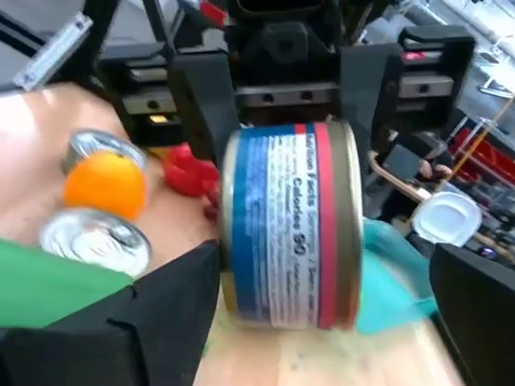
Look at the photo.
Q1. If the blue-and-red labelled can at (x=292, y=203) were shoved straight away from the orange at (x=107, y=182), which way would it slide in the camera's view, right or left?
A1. right

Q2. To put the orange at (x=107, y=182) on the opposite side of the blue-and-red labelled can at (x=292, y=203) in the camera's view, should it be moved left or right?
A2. right

